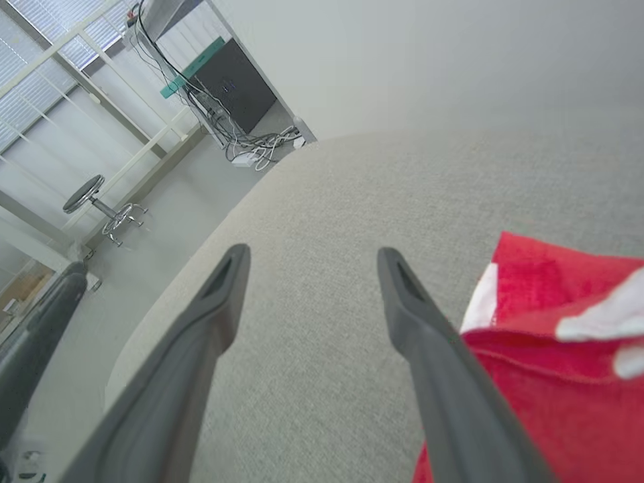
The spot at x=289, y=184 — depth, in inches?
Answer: The camera is 19in from the spot at x=289, y=184.
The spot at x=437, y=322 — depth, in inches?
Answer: The camera is 3in from the spot at x=437, y=322.
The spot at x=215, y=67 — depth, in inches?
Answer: The camera is 74in from the spot at x=215, y=67.
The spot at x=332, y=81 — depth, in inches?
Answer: The camera is 32in from the spot at x=332, y=81.
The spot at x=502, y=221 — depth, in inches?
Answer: The camera is 9in from the spot at x=502, y=221.
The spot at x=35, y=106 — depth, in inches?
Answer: The camera is 87in from the spot at x=35, y=106.
